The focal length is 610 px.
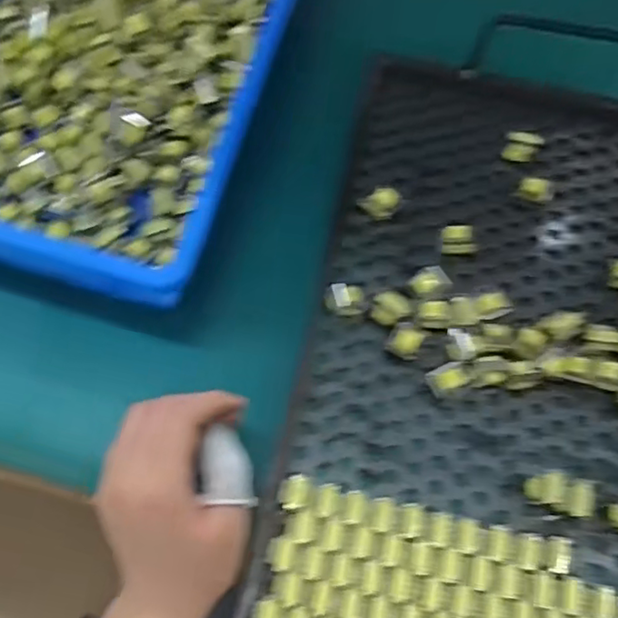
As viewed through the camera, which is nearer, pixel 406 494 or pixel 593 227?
pixel 406 494

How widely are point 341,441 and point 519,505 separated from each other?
110 millimetres

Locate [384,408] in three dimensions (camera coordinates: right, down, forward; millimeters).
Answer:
(46, 64, 386)

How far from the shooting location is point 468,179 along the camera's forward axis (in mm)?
468

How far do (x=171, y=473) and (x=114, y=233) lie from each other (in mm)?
173

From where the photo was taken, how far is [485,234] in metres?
0.45

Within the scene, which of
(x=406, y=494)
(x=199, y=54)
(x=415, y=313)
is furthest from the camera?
(x=199, y=54)

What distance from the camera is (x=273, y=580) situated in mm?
323

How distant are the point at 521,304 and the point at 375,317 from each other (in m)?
0.10

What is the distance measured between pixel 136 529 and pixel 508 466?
22.5cm

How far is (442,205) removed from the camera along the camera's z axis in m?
0.46

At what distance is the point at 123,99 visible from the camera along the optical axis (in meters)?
0.42

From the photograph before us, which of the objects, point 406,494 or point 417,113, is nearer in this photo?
point 406,494

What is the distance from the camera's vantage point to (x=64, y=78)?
16.63 inches

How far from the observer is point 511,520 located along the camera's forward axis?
1.187 ft

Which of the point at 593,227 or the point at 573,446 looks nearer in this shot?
the point at 573,446

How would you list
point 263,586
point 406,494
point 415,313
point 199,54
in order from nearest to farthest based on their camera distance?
point 263,586, point 406,494, point 415,313, point 199,54

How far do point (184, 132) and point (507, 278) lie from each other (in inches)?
9.45

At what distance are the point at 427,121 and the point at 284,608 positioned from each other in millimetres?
353

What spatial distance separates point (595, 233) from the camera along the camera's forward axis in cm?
46.1

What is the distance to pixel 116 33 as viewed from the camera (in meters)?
0.44

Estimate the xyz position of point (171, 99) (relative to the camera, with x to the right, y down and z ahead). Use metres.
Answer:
(-0.096, -0.140, 0.432)

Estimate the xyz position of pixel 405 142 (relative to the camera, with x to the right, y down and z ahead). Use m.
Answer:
(0.066, -0.116, 0.474)
